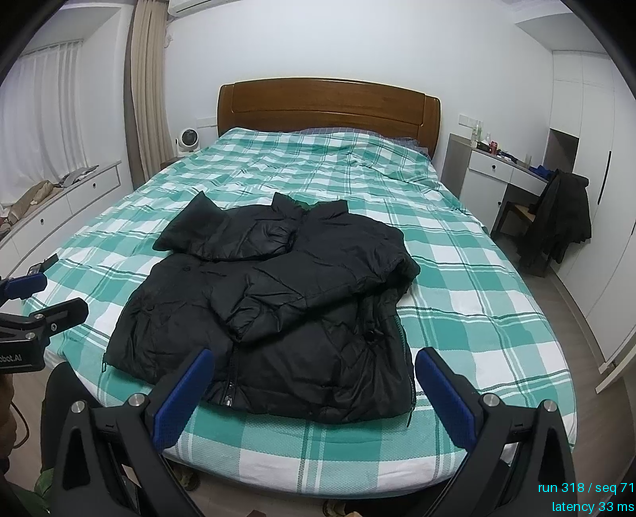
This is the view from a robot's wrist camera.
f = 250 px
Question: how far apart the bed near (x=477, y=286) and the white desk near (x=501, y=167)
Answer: Looks like 4.8 feet.

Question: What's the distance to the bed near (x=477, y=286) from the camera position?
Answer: 1.6 feet from the camera.

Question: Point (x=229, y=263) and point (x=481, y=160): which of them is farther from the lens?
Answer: I think point (x=481, y=160).

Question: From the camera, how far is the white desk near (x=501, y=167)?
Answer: 4.1 feet, roughly.

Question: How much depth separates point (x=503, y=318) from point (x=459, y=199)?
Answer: 3.6 feet, approximately.

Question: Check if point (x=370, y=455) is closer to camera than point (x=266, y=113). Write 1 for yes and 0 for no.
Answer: 1

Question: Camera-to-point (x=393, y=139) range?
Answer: It's about 4.9 feet away.

